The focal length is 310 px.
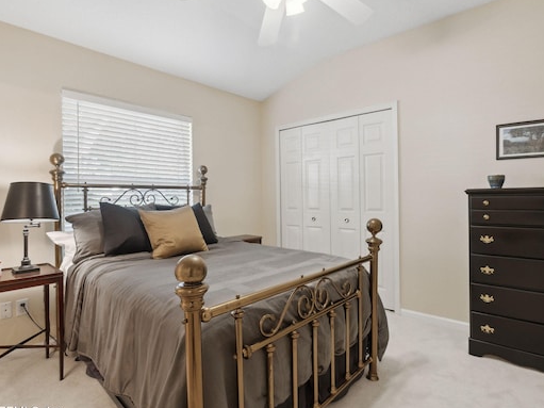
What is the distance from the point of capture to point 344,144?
11.2ft

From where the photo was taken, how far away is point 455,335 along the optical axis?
2.57 metres

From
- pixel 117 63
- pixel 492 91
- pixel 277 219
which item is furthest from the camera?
pixel 277 219

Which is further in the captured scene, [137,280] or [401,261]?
[401,261]

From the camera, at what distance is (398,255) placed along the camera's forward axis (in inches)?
119

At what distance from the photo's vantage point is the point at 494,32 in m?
2.46

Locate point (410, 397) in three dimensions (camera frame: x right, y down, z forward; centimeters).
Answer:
(79, 111, 175)

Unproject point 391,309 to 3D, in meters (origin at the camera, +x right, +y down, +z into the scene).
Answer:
(1.21, 1.07, 3.12)

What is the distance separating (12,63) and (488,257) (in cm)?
373

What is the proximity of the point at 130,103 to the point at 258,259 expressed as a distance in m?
2.03

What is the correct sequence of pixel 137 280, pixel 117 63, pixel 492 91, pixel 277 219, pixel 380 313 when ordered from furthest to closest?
pixel 277 219 → pixel 117 63 → pixel 492 91 → pixel 380 313 → pixel 137 280

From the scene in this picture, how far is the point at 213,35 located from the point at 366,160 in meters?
1.89

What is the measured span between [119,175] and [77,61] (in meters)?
1.00

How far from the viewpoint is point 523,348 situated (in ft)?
6.60

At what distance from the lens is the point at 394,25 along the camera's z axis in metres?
2.84

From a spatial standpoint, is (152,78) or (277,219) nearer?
(152,78)

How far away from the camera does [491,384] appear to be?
73.1 inches

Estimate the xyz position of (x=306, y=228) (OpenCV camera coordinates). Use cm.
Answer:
(42, 30, 383)

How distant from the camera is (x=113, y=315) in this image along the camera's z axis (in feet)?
5.28

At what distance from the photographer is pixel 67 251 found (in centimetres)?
239

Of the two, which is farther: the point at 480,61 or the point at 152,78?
the point at 152,78

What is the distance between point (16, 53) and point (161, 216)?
1623mm

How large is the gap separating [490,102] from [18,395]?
152 inches
